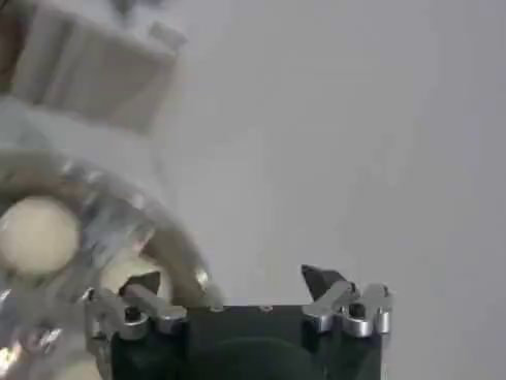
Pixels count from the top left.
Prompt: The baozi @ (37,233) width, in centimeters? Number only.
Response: 6.9

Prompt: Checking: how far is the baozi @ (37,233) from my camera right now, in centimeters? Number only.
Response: 28.6

